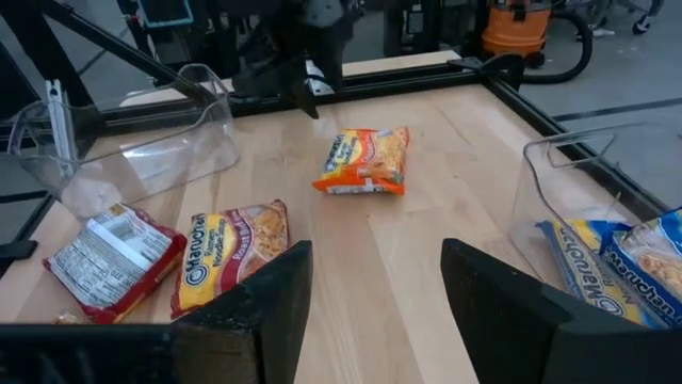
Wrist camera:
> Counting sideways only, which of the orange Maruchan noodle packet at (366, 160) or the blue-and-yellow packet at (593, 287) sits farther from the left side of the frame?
the blue-and-yellow packet
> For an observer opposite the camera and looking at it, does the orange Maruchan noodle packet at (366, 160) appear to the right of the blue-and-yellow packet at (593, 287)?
yes
